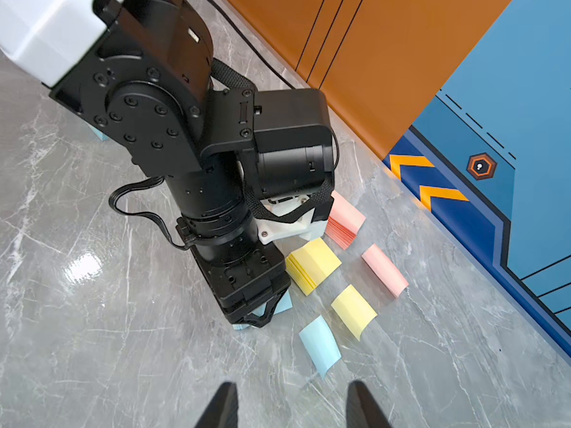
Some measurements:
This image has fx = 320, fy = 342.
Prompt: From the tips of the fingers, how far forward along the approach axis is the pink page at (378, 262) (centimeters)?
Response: 34.4cm

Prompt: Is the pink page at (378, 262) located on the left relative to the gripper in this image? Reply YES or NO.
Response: NO

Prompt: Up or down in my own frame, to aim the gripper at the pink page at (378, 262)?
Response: down

